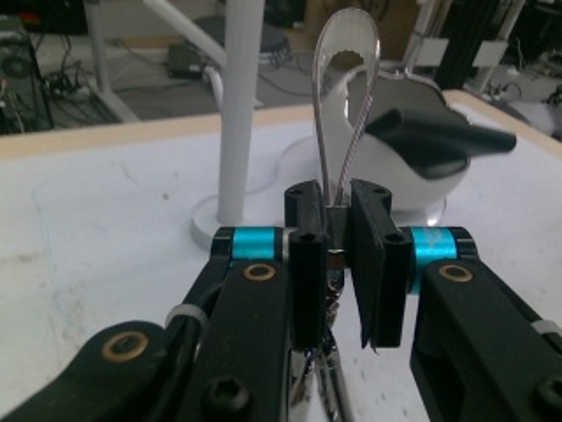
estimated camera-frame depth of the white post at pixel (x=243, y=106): 240 mm
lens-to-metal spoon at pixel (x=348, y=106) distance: 265 mm
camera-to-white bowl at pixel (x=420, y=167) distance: 279 mm
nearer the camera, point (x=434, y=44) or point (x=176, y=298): point (x=176, y=298)
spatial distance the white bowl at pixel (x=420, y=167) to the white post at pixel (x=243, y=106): 138 mm
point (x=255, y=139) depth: 425 mm
